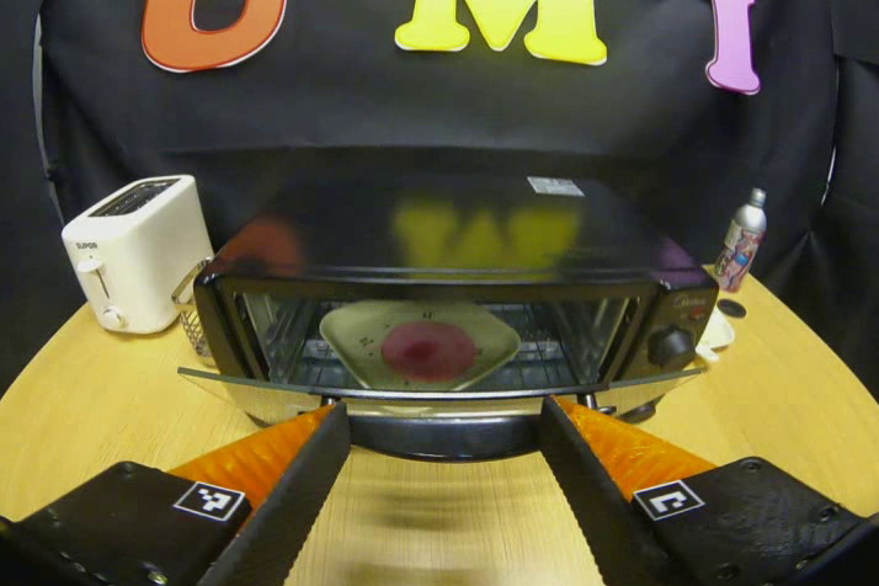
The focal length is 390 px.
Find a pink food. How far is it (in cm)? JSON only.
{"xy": [429, 349], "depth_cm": 31.7}
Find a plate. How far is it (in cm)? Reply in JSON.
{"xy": [357, 326], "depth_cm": 33.5}
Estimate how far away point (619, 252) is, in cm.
24.0
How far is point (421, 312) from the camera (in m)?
0.360
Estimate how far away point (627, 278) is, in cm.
21.1
